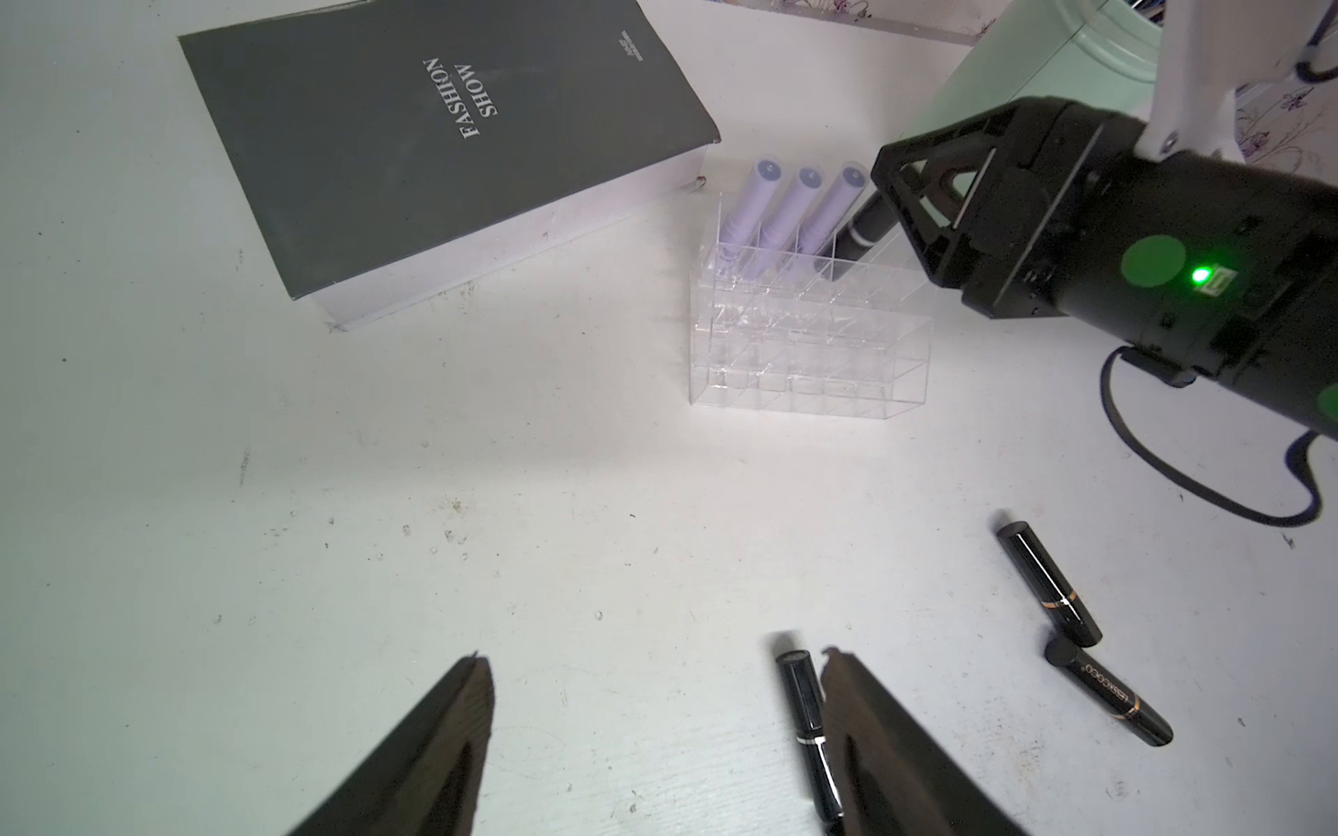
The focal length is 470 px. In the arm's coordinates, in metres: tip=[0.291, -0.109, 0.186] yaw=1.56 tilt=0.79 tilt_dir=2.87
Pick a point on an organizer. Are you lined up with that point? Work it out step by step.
Organizer: pixel (810, 377)
Going straight down, the gripper lands at: (583, 602)
Offset right in the image ≈ 0.151 m
Offset up in the image ≈ 0.135 m
Image right, in the arm's axes = (cos(yaw), sin(yaw)) = (cos(1.56), sin(1.56)) = (0.011, 1.000)
Image up, in the arm's axes = (-sin(yaw), cos(yaw)) = (-1.000, 0.011)
Move = offset right * image right + offset up * image up = 0.151 * (0.011, 1.000) + 0.135 * (-1.000, 0.011) = (-0.133, 0.152) m
Target = tip + move = (0.291, -0.109) + (-0.133, 0.152) = (0.158, 0.043) m
Length of the move = sqrt((-0.133)^2 + 0.152^2) = 0.202 m
Lined up (within 0.02 m)? 0.202 >= 0.02, so no
